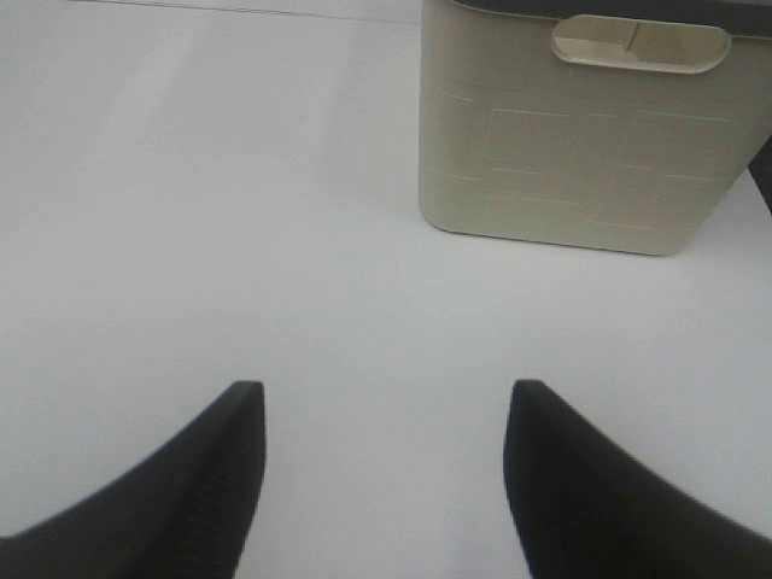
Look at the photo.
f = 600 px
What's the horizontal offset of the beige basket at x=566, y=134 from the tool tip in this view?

Close to 4.7 inches to the right.

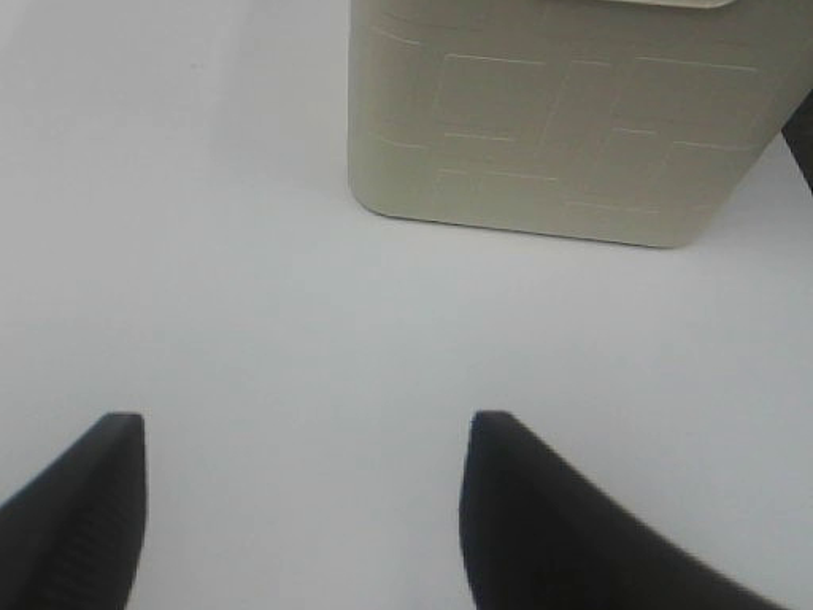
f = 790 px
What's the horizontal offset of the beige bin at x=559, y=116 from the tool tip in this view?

Close to 5.2 inches to the right.

